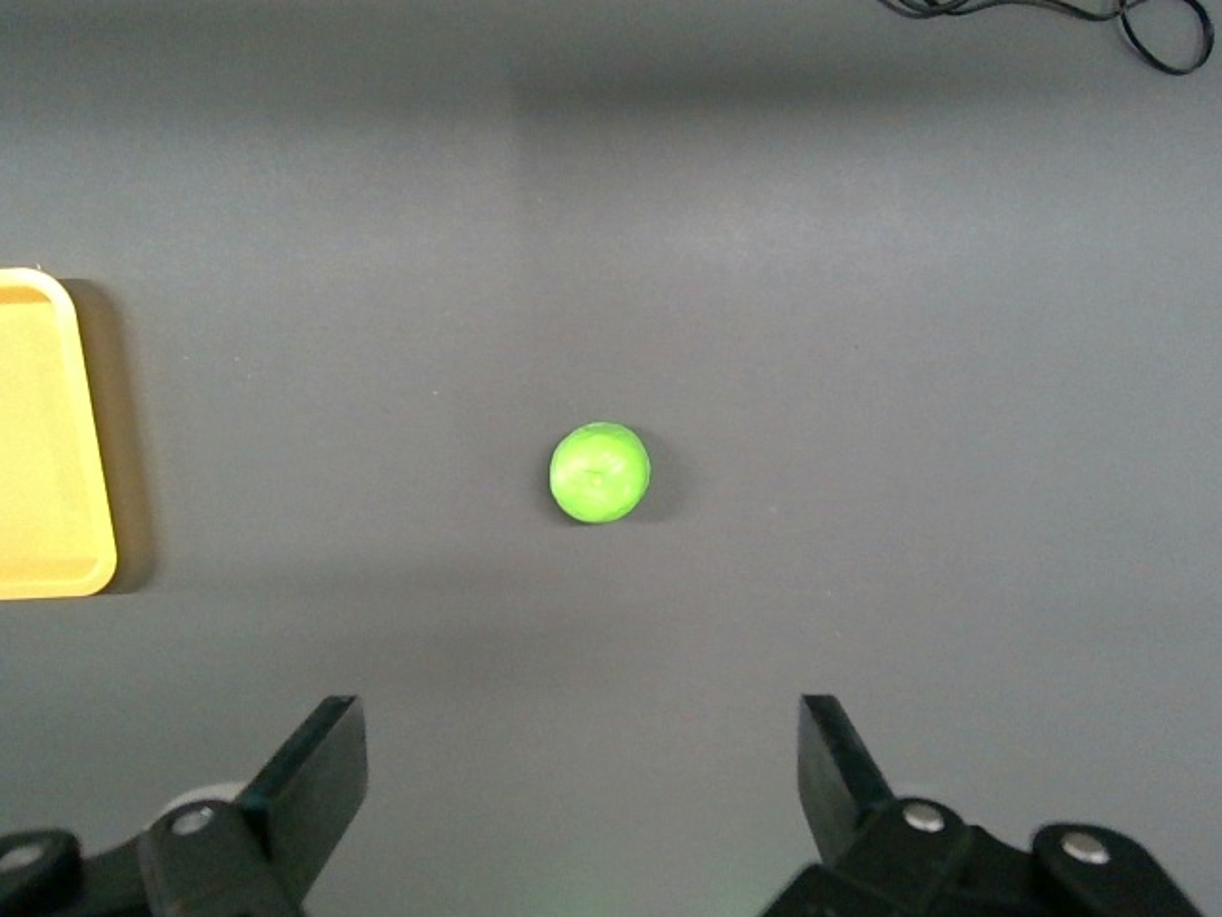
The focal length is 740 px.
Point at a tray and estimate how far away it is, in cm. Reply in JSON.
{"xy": [58, 461], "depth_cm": 61.9}
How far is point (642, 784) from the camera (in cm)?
65.7
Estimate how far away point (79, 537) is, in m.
0.629
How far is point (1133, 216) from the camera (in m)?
0.567
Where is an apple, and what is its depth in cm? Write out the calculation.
Pixel: (602, 472)
Edges: (548, 473), (650, 473)
Span in pixels = 650 - 548 = 102 px
True span ≈ 7.6 cm
Depth = focal length · true span / span in pixels = 740 · 7.6 / 102 = 55.1 cm
